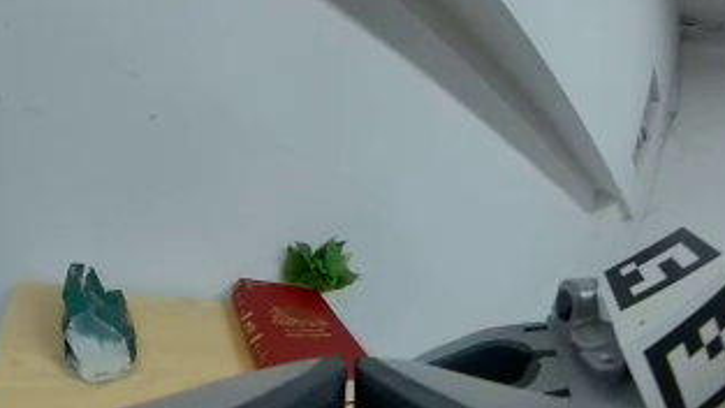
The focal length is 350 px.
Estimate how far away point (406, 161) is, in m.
0.83
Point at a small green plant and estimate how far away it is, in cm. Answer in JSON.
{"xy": [320, 270], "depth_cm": 71.2}
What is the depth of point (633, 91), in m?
1.39
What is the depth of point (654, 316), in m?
0.11
